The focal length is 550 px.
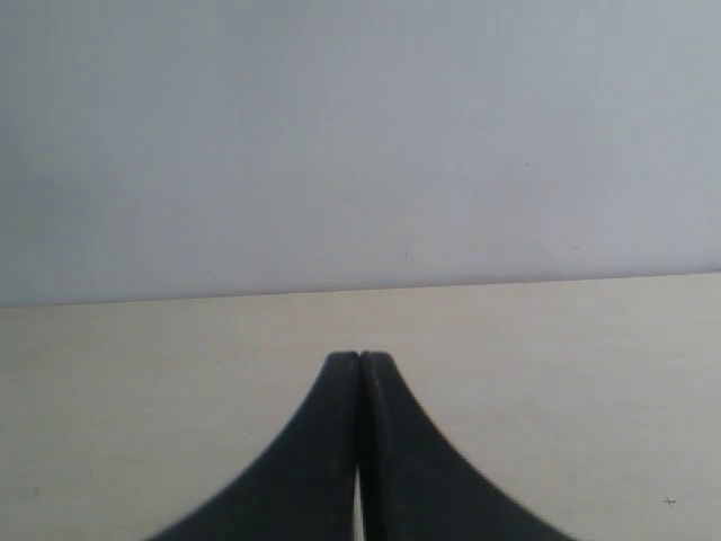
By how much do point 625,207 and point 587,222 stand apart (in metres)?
0.06

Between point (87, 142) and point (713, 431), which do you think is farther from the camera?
point (87, 142)

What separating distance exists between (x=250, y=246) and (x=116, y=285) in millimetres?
166

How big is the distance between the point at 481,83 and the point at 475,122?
4.6 cm

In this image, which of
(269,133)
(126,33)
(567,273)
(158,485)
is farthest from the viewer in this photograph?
(567,273)

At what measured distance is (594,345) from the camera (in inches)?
24.06

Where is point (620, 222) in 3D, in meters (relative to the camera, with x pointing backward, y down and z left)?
(-0.787, -0.032, -0.369)

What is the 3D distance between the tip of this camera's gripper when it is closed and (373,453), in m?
0.03

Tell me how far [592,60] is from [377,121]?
27.8 centimetres

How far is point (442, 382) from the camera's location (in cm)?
53.1

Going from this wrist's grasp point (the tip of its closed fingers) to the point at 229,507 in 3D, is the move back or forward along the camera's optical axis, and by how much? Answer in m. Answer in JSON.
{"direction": "back", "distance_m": 0.056}

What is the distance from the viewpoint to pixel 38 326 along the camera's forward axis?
0.61 meters

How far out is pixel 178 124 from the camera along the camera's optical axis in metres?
0.62

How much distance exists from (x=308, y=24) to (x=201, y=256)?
0.30 meters

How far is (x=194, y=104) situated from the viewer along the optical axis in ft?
2.03

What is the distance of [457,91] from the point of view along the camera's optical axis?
0.67 meters

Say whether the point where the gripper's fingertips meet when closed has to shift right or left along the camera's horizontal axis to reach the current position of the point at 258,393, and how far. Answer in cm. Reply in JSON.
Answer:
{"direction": "left", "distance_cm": 9.2}

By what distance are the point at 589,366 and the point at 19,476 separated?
509 mm

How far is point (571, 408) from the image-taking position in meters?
0.50

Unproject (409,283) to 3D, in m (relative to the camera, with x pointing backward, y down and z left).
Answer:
(-0.755, 0.052, -0.070)

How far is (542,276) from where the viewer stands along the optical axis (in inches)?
31.31

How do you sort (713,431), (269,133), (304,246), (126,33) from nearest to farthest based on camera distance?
(713,431), (126,33), (269,133), (304,246)

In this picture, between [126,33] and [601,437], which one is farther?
[126,33]

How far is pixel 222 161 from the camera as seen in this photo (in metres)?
0.65

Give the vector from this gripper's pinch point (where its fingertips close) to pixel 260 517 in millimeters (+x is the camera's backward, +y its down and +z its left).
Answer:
(58, -2, 12)

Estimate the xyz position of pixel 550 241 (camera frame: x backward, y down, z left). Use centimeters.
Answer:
(-77.6, -0.5, -26.8)

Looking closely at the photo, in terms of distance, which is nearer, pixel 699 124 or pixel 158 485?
pixel 158 485
